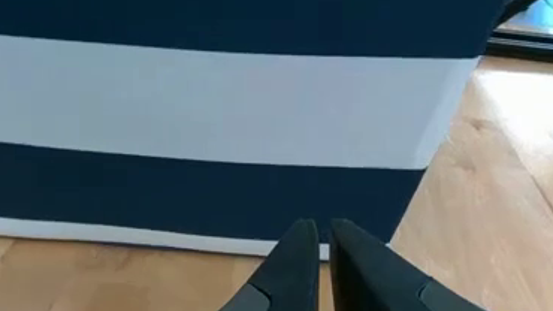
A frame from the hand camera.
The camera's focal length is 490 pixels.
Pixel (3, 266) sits 11.3 in from the camera.
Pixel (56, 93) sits 8.5 in from the camera.
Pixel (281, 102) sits 8.7 in from the camera.
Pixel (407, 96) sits 8.5 in from the camera.
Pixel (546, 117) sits 20.6 in from the camera.
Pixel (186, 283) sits 11.4 in from the camera.
